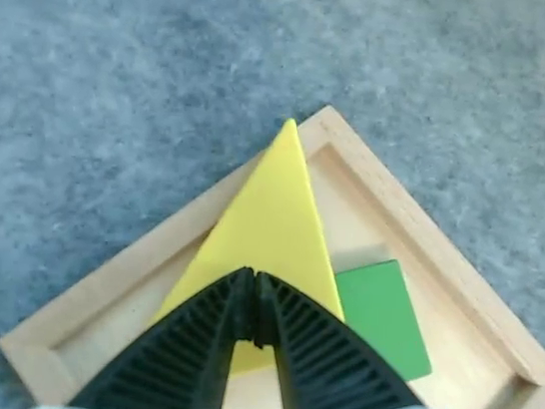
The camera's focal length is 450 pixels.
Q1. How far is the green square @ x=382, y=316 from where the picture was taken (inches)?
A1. 5in

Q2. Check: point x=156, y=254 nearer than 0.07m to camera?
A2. No

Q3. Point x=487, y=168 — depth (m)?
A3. 0.16m

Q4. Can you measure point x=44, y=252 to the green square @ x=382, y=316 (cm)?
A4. 10cm

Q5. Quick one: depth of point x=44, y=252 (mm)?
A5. 133mm

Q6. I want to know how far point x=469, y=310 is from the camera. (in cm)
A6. 14cm

